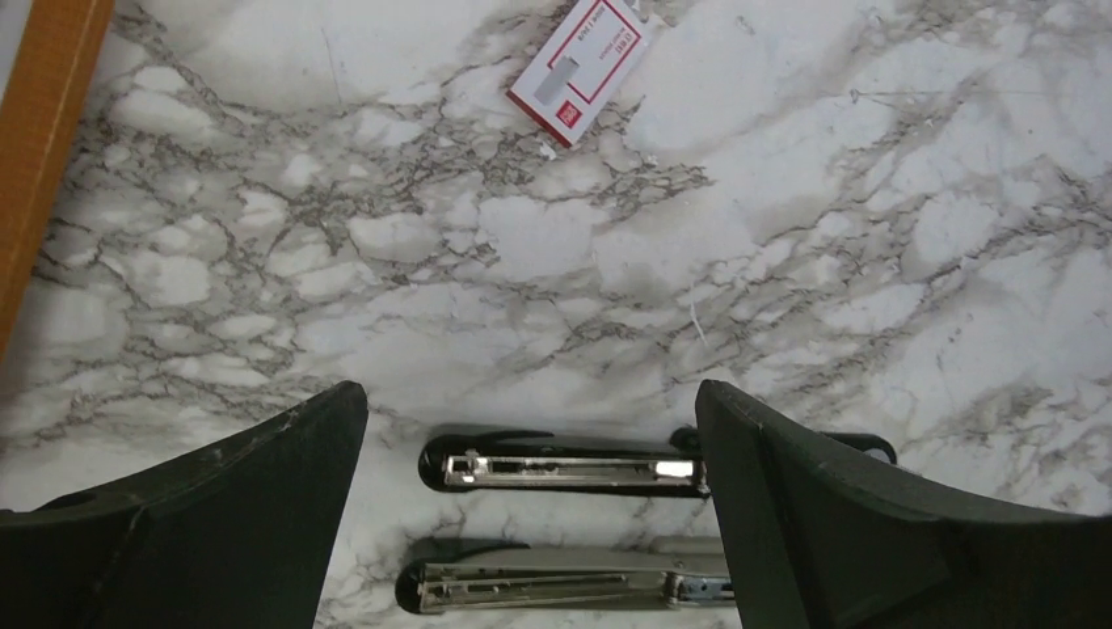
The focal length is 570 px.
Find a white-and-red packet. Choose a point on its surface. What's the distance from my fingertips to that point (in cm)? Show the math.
Where the fingertips would meet: pixel (533, 393), depth ≈ 14.9 cm
White-and-red packet: pixel (592, 51), depth ≈ 26.8 cm
Forward = object depth - fingertip depth = 26.8 - 14.9 = 11.9 cm
Right of the fingertips ≈ 2.2 cm
Down from the fingertips ≈ -14.6 cm
Straight-line distance = sqrt(forward^2 + right^2 + down^2) = sqrt(11.9^2 + 2.2^2 + (-14.6)^2) = 19.0 cm
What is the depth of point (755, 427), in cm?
11.0
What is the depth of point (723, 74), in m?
0.296
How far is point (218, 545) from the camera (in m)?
0.083
